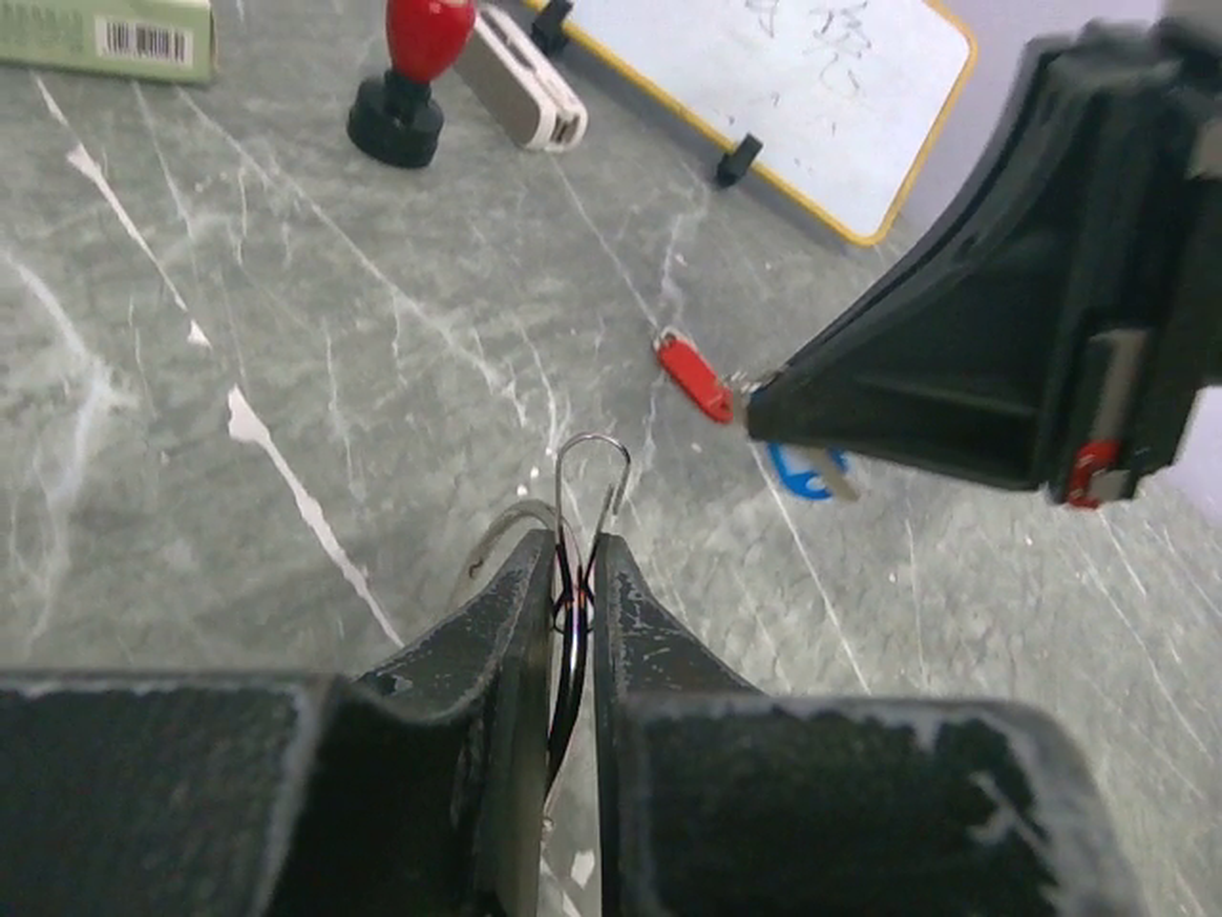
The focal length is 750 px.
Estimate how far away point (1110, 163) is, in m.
0.145
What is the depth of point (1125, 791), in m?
0.326
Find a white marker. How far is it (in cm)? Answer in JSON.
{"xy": [520, 77], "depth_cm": 39.5}
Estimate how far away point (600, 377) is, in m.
0.324
